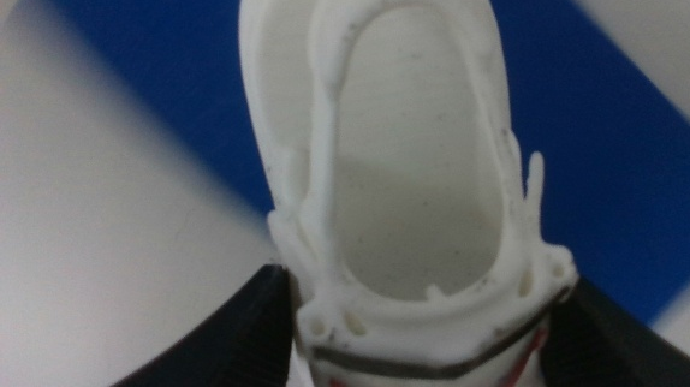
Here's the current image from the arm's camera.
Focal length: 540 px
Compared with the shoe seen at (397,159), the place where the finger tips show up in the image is lower.
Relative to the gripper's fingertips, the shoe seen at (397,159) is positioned 0.1 inches left, 1.1 inches up and 0.9 inches forward.
